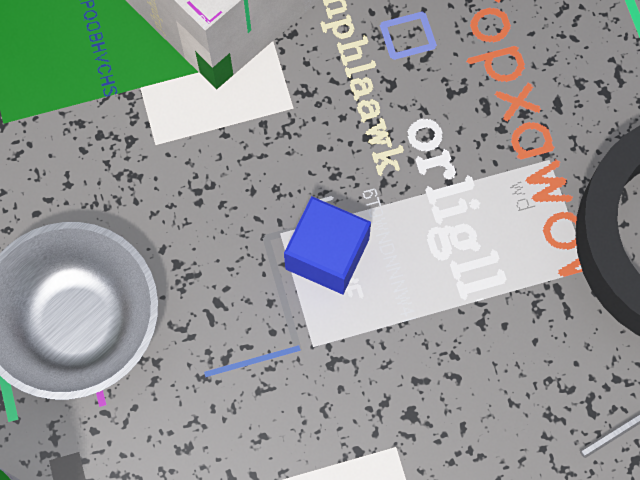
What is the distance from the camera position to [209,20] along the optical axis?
567mm

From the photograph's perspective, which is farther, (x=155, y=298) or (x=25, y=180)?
(x=25, y=180)

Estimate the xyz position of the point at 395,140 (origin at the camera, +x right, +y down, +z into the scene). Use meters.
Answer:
(0.035, -0.046, 0.618)

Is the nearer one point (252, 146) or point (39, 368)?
point (39, 368)

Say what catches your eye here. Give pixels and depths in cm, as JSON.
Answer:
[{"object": "bowl", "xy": [73, 310], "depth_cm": 59.0}]

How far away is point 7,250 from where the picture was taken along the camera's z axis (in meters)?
0.576

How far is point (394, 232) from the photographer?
1.983 feet

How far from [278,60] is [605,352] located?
0.202 metres

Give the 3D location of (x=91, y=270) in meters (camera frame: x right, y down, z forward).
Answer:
(-0.101, 0.014, 0.594)

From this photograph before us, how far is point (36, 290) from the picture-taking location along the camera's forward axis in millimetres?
591

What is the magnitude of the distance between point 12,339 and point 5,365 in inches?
0.71

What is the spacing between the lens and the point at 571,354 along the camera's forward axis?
58.7 cm

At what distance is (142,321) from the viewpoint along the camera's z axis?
57.7 centimetres

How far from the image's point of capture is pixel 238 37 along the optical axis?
23.55 inches

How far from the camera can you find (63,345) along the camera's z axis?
1.921 ft

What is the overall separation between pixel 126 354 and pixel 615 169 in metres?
0.228

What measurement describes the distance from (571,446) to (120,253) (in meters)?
0.212
